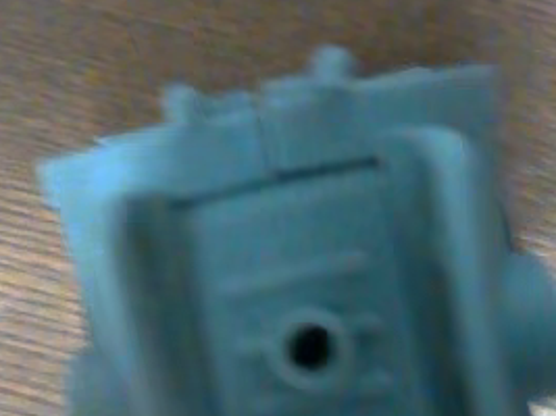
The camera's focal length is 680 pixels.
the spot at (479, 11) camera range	12.2 centimeters
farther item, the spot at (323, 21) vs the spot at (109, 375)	the spot at (323, 21)
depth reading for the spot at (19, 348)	12.6 centimeters
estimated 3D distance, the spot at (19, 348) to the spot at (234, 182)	8.7 centimeters
